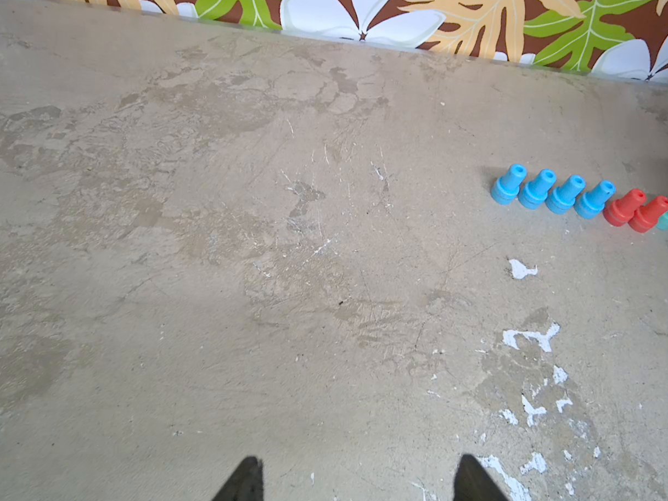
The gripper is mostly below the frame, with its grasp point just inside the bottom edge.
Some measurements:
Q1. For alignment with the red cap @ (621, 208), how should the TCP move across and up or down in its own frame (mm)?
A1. right by 285; down by 41

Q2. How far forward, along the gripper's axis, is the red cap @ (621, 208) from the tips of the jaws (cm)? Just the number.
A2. 32.8

